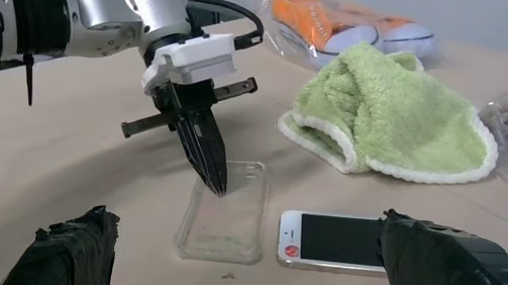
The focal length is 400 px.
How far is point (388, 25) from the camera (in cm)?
50.5
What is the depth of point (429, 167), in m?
0.332
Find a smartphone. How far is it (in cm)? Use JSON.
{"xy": [331, 242], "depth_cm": 28.1}
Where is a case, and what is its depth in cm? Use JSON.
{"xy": [226, 212], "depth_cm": 31.6}
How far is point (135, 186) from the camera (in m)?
0.352
